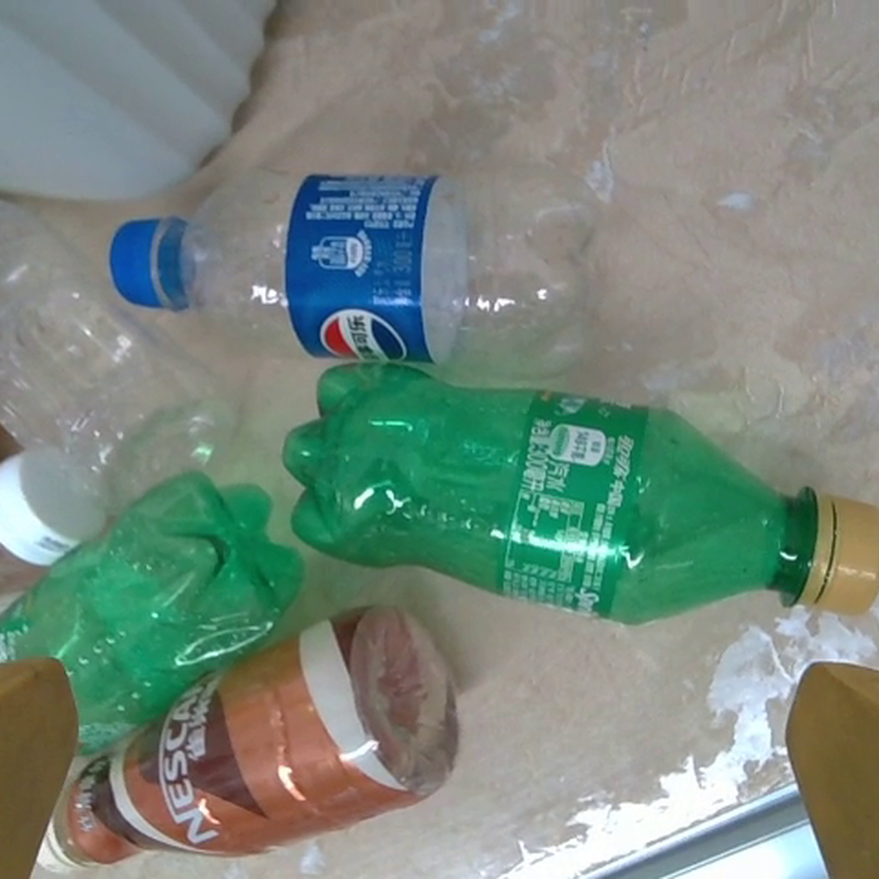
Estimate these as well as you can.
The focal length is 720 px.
Turning the photo upside down by flipping it top to bottom, on which side would the green bottle at x=599, y=508 appear, right or left?
right
Would pulling the blue-capped Pepsi bottle at x=460, y=273 toward the green bottle at x=599, y=508 mean dragging it to the right in the image?
yes
Counting pixel rows from the top of the image, which of the blue-capped Pepsi bottle at x=460, y=273 or the green bottle at x=599, y=508 has the lower row index?
the blue-capped Pepsi bottle
